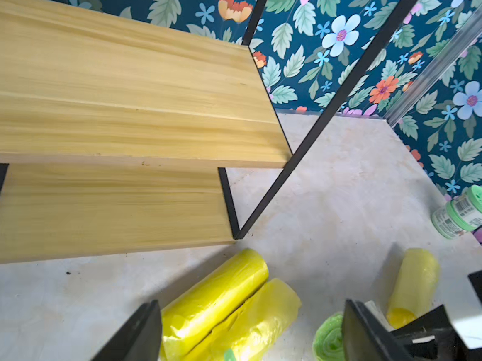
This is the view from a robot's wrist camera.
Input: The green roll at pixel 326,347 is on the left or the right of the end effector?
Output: In this image, the green roll at pixel 326,347 sits on the gripper's right.
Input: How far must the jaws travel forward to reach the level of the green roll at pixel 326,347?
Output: The forward distance from the fingertips along the tool axis to the green roll at pixel 326,347 is 79 mm.
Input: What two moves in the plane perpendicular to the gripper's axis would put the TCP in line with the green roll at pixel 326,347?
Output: In the gripper's frame, pointing the fingers straight at the green roll at pixel 326,347 calls for a shift of 59 mm right and 151 mm down.
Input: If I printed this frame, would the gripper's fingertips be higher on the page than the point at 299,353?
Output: Yes.
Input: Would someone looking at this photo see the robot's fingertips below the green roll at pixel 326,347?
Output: No.
